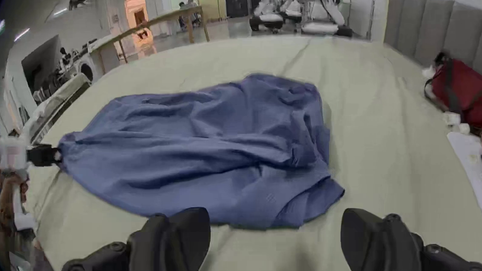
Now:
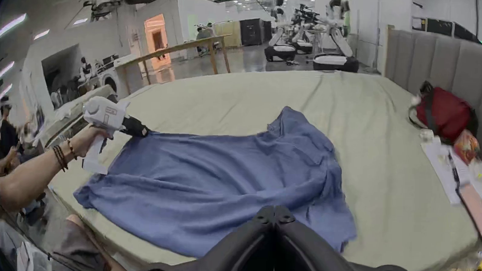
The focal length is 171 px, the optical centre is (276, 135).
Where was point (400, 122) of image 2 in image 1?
[415, 100]
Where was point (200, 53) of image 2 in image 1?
[183, 28]
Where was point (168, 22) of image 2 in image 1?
[149, 0]
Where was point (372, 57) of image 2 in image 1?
[366, 28]
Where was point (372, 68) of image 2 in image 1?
[366, 39]
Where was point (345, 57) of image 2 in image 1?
[336, 26]
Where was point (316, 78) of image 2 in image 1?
[302, 41]
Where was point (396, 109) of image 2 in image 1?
[406, 82]
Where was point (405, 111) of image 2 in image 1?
[419, 86]
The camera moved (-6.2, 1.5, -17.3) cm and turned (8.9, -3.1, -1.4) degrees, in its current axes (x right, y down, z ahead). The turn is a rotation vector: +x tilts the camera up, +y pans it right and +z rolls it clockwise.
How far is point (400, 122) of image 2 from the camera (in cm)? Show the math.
Same point in image 1: (415, 100)
Lens distortion: too large to triangulate
Depth by eye ~ 49.1 cm
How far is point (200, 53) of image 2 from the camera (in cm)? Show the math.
Same point in image 1: (183, 28)
Lens distortion: too large to triangulate
Depth by eye ~ 607.0 cm
